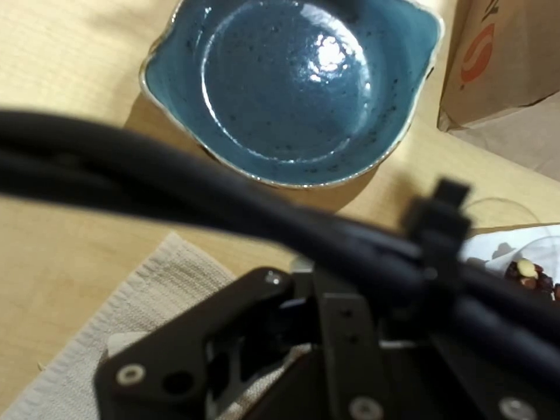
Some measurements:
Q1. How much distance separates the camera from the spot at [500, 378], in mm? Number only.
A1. 78

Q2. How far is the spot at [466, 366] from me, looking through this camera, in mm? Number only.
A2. 82

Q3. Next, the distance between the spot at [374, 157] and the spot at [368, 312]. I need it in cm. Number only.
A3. 21.9

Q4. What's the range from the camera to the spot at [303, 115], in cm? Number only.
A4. 32.9

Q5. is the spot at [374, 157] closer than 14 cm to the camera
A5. no

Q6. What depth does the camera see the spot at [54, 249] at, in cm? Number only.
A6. 29.1

